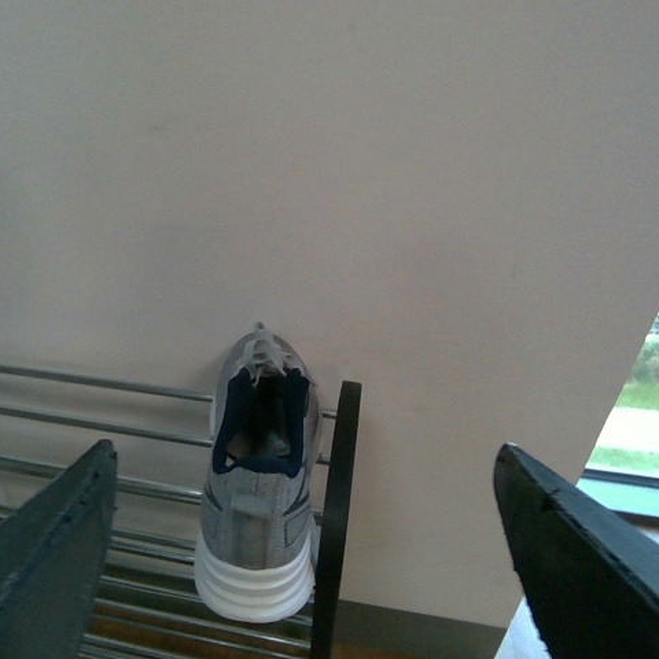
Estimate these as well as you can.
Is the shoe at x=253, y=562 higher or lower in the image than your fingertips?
lower
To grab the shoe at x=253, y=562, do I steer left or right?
left
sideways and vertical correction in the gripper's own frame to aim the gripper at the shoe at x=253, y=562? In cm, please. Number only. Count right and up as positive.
-1.3, -22.2
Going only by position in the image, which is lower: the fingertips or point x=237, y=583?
point x=237, y=583
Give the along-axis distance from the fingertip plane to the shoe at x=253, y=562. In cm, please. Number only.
14.8
